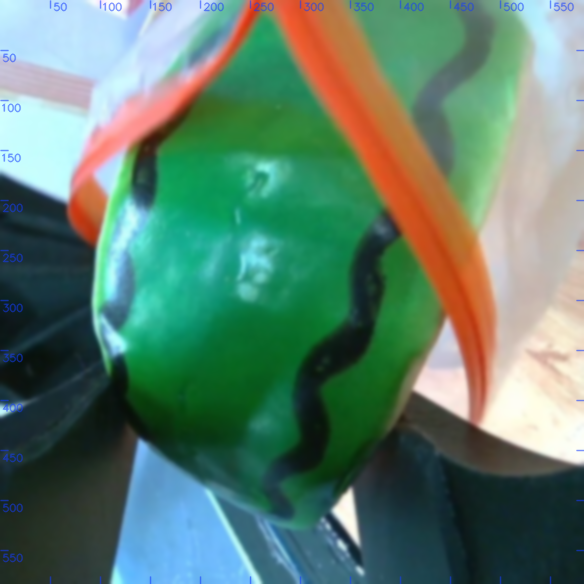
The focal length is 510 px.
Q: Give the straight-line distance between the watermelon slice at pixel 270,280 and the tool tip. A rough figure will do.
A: 7 centimeters
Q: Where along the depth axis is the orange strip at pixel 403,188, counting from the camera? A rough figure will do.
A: 7 centimeters
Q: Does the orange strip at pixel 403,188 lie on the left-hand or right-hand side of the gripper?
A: right
